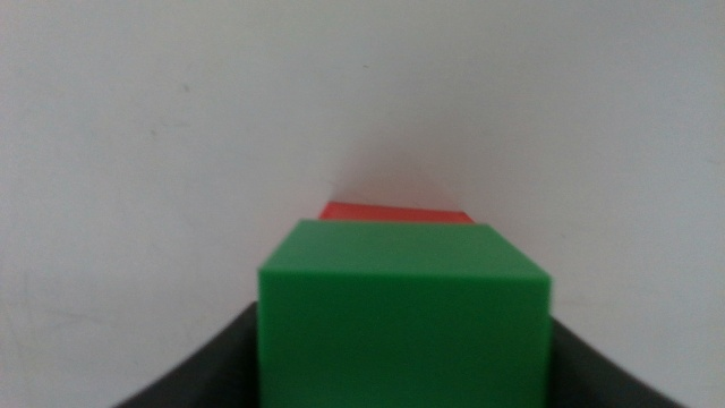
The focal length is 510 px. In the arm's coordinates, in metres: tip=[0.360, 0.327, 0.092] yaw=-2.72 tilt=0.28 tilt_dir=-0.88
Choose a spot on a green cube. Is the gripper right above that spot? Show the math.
Green cube: at (403, 330)
Going straight down, the gripper lands at: (391, 340)
Gap right in the image ≈ 0.002 m
Gap up in the image ≈ 0.012 m
Image right, in the arm's axes = (cos(yaw), sin(yaw)) = (cos(-2.72), sin(-2.72)) = (-0.912, -0.409)
Image up, in the arm's axes = (-sin(yaw), cos(yaw)) = (0.409, -0.912)
Move = gap right × image right + gap up × image up = 0.002 × (-0.912, -0.409) + 0.012 × (0.409, -0.912) = (0.003, -0.012) m
Goal = tip + move = (0.360, 0.327) + (0.003, -0.012) = (0.363, 0.315) m
Length of the move = √(0.003² + (-0.012)²) = 0.012 m
Lined up (within 0.02 m)? 0.012 < 0.02, so yes
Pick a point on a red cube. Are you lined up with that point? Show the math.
Red cube: at (394, 213)
Going straight down, the gripper lands at: (391, 340)
Gap right in the image ≈ -0.001 m
Gap up in the image ≈ 0.023 m
Image right, in the arm's axes = (cos(yaw), sin(yaw)) = (cos(-2.72), sin(-2.72)) = (-0.912, -0.409)
Image up, in the arm's axes = (-sin(yaw), cos(yaw)) = (0.409, -0.912)
Move = gap right × image right + gap up × image up = -0.001 × (-0.912, -0.409) + 0.023 × (0.409, -0.912) = (0.010, -0.021) m
Goal = tip + move = (0.360, 0.327) + (0.010, -0.021) = (0.370, 0.306) m
Length of the move = √(0.010² + (-0.021)²) = 0.023 m
Lined up (within 0.02 m)? 0.023 ≥ 0.02, so no
